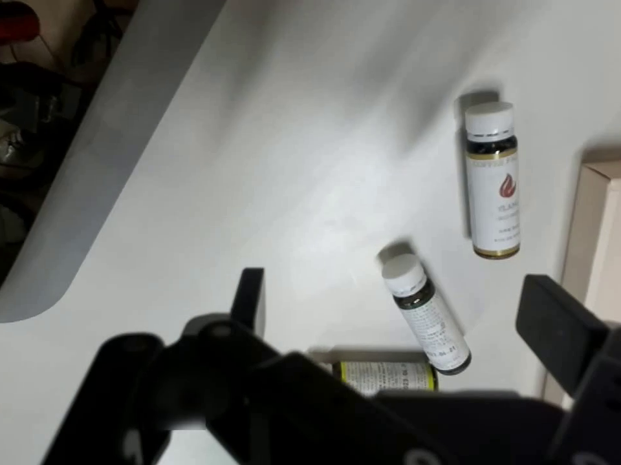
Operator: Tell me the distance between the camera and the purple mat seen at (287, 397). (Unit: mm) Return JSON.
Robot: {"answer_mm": null}
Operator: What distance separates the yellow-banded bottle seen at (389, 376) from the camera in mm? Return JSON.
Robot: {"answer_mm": 288}
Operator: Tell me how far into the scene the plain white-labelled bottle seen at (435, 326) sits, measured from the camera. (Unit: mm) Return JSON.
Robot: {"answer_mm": 269}
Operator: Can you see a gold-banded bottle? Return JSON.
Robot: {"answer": true}
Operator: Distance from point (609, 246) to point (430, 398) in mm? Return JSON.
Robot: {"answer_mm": 234}
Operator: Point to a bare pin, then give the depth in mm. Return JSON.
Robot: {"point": null, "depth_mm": null}
